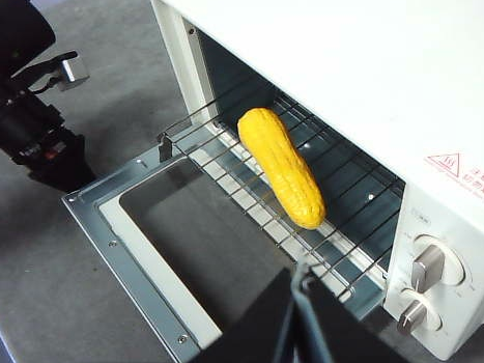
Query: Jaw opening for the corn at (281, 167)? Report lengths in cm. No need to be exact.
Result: I'd say 3 cm.
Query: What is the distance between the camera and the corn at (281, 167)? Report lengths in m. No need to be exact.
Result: Around 0.39 m.
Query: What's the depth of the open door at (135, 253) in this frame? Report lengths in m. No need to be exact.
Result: 0.47 m or so.
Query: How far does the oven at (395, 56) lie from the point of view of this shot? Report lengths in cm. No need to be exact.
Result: About 33 cm.
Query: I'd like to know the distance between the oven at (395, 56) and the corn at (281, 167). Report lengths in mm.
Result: approx 128 mm
